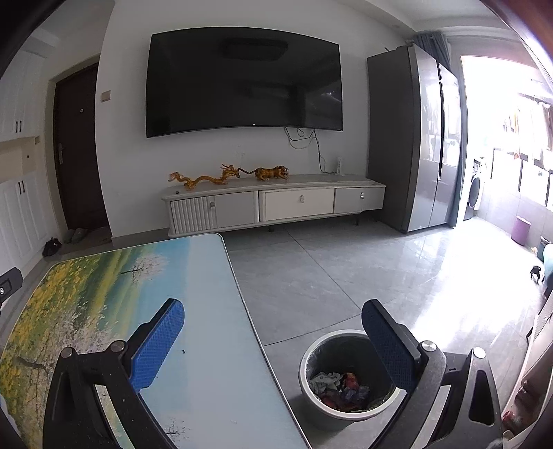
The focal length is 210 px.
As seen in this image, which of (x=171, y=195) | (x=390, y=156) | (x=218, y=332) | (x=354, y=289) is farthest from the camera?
(x=390, y=156)

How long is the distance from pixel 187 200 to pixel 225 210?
0.268 m

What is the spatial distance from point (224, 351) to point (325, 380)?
0.402m

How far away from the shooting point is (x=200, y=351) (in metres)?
0.243

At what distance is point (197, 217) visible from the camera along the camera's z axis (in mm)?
1335

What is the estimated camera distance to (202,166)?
4.771ft

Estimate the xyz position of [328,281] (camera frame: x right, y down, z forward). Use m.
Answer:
(0.301, 0.220, 1.120)

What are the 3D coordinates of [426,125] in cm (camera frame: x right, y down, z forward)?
(126.1, -94.9, 121.3)

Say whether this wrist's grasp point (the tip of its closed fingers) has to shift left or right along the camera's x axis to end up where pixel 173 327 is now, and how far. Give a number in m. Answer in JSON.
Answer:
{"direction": "left", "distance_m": 0.051}

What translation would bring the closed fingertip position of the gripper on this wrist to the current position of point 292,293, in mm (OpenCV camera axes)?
(98, 225, 909)

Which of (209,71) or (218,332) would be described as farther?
(209,71)

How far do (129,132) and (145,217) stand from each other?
0.697m

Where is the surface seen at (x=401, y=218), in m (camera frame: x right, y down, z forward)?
(1.150, -0.198, 1.651)

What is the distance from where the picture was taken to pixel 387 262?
1274 mm

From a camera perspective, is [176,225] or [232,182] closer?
[176,225]

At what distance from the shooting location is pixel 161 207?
1.482 metres

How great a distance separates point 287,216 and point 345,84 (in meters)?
1.404

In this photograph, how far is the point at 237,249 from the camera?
142.3 cm

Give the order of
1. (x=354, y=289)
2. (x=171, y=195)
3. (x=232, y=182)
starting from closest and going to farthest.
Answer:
1. (x=354, y=289)
2. (x=171, y=195)
3. (x=232, y=182)

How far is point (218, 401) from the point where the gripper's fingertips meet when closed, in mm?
162

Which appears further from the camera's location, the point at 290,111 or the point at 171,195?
the point at 290,111

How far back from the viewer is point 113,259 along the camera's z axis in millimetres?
438

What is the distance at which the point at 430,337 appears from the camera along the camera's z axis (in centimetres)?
69.7

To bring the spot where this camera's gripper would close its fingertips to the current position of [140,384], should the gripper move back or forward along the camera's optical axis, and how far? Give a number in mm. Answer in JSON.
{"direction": "back", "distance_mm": 75}

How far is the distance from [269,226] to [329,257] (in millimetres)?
620

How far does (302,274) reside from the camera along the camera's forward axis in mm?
1183

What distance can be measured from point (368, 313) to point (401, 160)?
1.919 m
